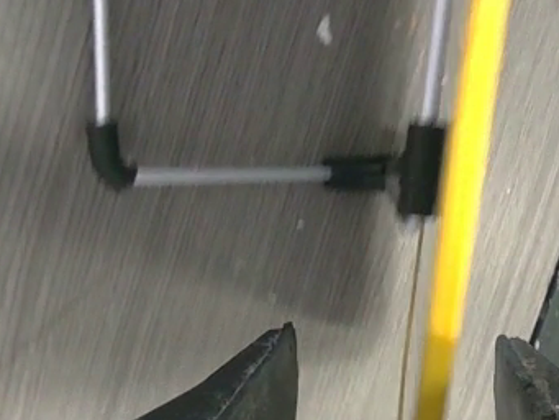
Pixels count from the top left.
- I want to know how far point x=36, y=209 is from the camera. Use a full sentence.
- The depth at point x=36, y=209 is 26.9 cm.
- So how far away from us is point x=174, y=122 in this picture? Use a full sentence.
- Point x=174, y=122 appears at a camera distance of 28.4 cm.
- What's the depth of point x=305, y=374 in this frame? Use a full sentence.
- The z-distance from the camera to point x=305, y=374 is 33.2 cm.
